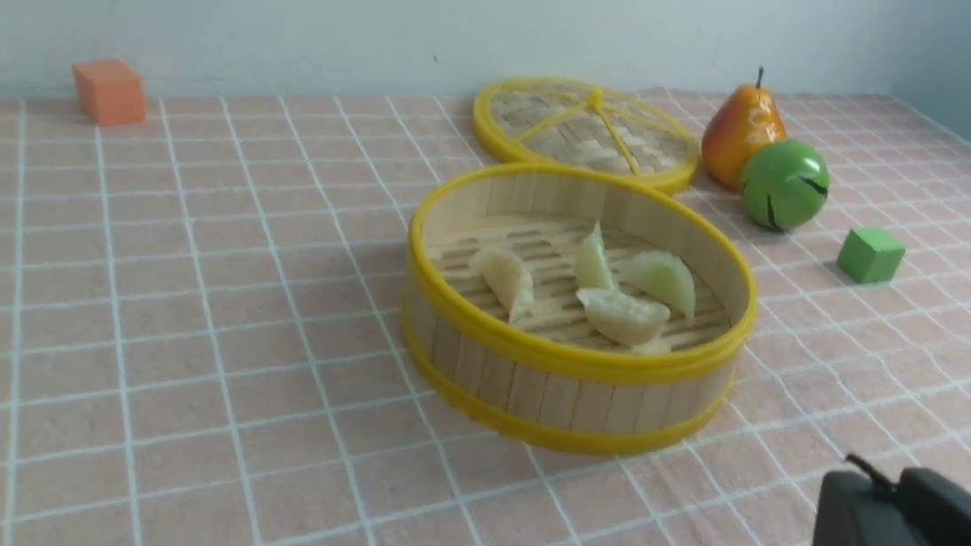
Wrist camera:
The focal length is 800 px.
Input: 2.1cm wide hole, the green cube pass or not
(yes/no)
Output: no
